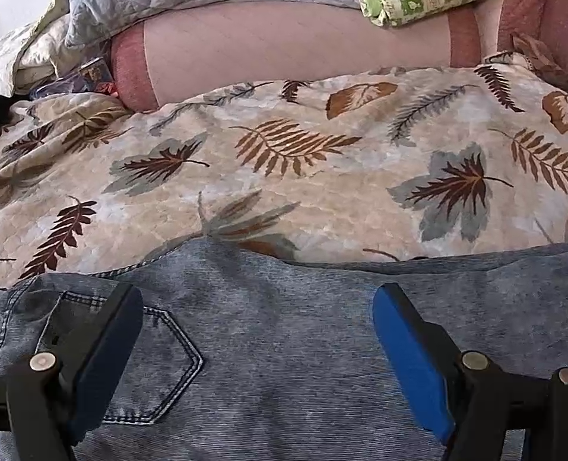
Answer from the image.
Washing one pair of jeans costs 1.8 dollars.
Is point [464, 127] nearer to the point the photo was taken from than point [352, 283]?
no
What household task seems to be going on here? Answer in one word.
Laundry
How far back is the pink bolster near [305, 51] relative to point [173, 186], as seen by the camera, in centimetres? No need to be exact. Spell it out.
twenty centimetres
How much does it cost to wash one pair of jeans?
1.8 dollars
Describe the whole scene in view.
A piece of dark grey-blue denim clothing with a stitched pocket lies in front of the gripper, on a beige cover printed with brown and grey leaves. Behind it is a long pink cushioned shape with darker reddish bands, with more fabric piled on and around it. The two gripper fingers, with blue and black surfaces, show at the lower left and right.
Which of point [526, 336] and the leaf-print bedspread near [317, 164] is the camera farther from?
the leaf-print bedspread near [317, 164]
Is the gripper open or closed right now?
The gripper is open, with its two fingers spread wide apart.
